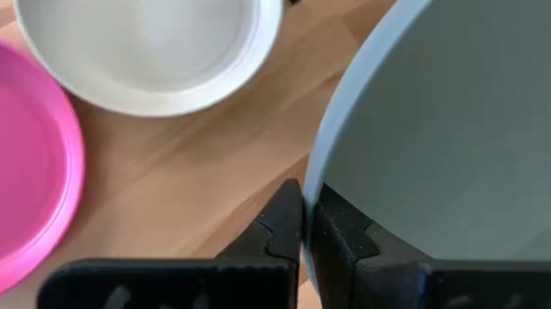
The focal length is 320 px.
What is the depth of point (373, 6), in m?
0.306
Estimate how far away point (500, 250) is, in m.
0.164
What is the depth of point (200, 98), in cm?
25.4
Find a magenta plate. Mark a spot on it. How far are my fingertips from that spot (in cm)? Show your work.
Where the fingertips would meet: at (307, 195), depth ≈ 11.0 cm
Magenta plate: at (19, 137), depth ≈ 24.3 cm
Forward = object depth − fingertip depth = 24.3 − 11.0 = 13.3 cm
Right of the fingertips ≈ -20.7 cm
Down from the fingertips ≈ -2.1 cm
Distance = √(forward² + right² + down²) = √(13.3² + (-20.7)² + (-2.1)²) = 24.7 cm
